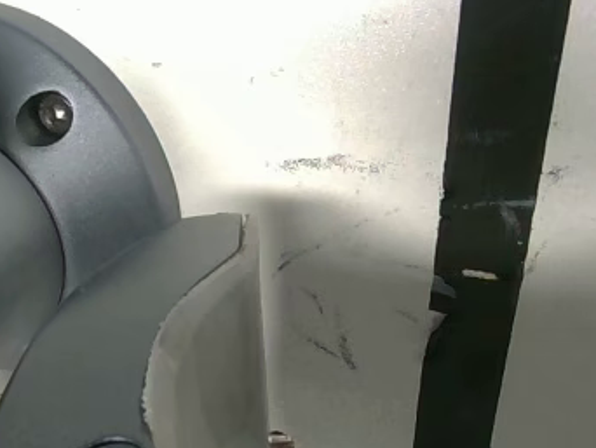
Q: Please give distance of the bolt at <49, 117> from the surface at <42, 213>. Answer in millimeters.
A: 23
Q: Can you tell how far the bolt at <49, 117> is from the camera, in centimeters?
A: 15.9
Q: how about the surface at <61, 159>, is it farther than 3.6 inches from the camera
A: Yes.
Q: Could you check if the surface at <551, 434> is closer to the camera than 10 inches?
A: Yes.
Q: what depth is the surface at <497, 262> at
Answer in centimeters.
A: 16.2
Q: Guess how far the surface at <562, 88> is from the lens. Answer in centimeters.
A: 14.4
